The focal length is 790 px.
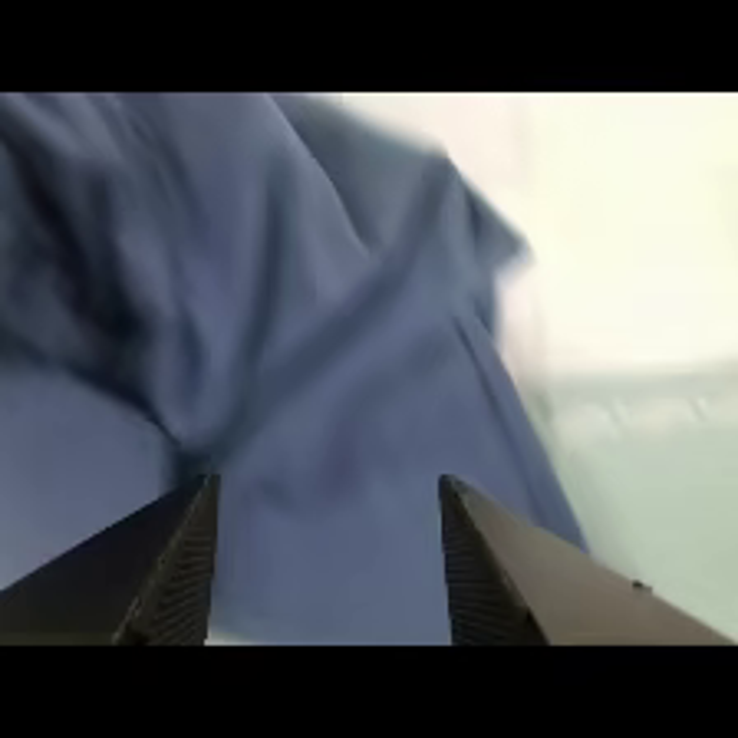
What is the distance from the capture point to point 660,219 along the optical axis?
320 millimetres

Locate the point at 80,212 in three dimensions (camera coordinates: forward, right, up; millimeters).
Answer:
(292, -97, 63)

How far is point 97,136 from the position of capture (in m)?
0.29

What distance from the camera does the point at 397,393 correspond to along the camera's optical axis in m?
0.32

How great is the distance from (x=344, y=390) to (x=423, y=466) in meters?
0.04

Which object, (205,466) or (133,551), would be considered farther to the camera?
(205,466)

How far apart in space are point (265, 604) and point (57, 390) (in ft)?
0.38

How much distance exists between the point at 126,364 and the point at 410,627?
154 mm

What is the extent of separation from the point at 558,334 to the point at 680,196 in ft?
0.24

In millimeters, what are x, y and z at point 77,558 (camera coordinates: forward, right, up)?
(86, -29, -19)

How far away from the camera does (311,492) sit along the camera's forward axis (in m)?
0.31

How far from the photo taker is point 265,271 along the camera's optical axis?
0.30 meters

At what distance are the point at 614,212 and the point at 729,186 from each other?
0.163 ft

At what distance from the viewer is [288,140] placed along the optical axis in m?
0.30

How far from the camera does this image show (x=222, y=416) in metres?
0.31

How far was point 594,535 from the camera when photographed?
0.33m

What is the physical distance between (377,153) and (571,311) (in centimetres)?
10.1

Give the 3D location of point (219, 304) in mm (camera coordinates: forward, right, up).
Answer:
(302, -48, 29)

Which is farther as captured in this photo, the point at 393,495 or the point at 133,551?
the point at 393,495

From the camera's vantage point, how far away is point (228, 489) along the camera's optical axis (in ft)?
1.02
